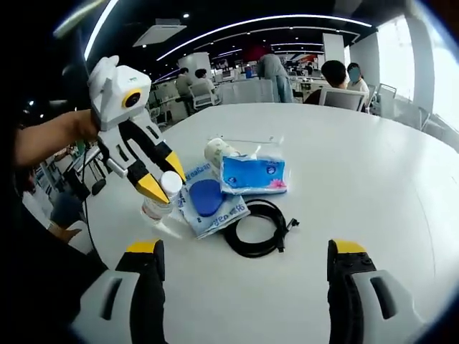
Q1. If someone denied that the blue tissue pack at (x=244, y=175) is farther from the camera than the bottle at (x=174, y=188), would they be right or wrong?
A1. Wrong

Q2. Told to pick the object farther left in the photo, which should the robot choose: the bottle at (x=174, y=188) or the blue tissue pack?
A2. The bottle

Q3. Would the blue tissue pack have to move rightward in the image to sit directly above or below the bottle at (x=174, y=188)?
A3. No

